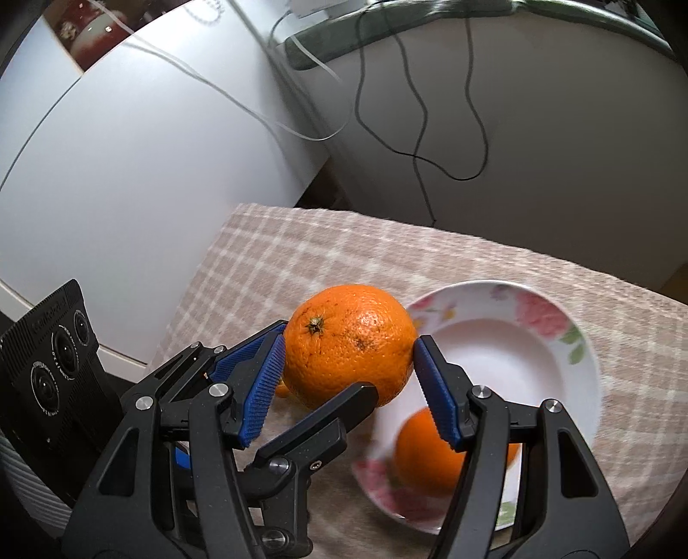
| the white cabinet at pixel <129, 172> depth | 29cm |
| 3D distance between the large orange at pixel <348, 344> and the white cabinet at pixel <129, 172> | 42cm |
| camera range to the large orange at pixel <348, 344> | 12cm |
